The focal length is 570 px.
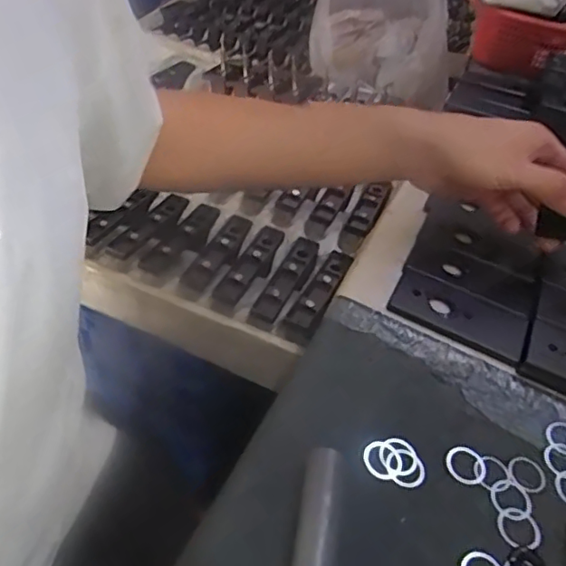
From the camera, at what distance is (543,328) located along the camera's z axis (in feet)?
1.586

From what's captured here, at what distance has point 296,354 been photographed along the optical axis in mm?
614

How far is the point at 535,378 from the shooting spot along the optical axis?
0.466 metres

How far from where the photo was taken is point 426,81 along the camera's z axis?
1230mm

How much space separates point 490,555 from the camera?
377mm

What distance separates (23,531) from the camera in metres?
0.388

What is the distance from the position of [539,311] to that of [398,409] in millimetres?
154

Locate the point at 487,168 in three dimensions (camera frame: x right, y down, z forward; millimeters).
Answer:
(157, -89, 457)

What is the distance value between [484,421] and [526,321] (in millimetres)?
100

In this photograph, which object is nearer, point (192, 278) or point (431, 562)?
point (431, 562)

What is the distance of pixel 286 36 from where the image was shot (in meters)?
1.497

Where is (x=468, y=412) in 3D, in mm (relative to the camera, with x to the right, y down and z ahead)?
(134, 94, 443)

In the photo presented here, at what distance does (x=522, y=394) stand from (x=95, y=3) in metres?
0.409

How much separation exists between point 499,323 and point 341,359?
0.446 ft

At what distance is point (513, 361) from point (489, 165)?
0.154 metres

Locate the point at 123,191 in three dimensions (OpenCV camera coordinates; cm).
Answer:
(-13.1, -7.5, 45.6)

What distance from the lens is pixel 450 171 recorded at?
46.1 cm

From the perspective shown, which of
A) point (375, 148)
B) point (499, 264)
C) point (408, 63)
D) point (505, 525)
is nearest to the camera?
point (505, 525)

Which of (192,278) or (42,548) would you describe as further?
(192,278)

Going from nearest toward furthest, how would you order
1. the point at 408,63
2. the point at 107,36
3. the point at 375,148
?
the point at 107,36 < the point at 375,148 < the point at 408,63

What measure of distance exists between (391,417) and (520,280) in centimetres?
19.4

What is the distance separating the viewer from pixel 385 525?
0.380 metres
